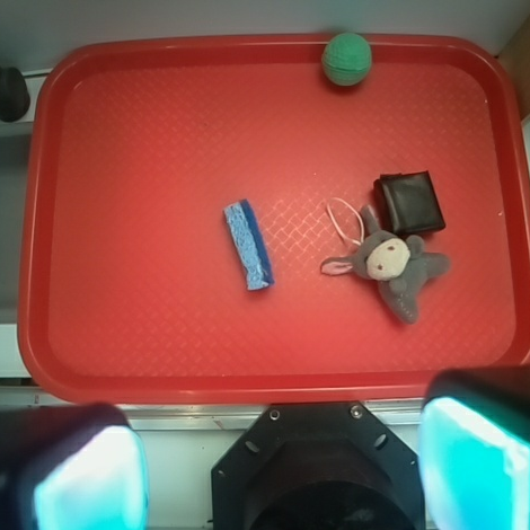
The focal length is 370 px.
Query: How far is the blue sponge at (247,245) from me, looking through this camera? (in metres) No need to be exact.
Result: Roughly 0.27 metres.
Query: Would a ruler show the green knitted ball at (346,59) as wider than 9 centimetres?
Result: no
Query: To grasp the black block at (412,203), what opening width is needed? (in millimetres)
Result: I'd estimate 41 millimetres.
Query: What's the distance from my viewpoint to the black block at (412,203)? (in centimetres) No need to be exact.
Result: Depth: 27 centimetres.
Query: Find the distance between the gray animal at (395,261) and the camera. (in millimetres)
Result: Around 258 millimetres.
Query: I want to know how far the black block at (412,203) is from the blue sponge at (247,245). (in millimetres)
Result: ~126 millimetres
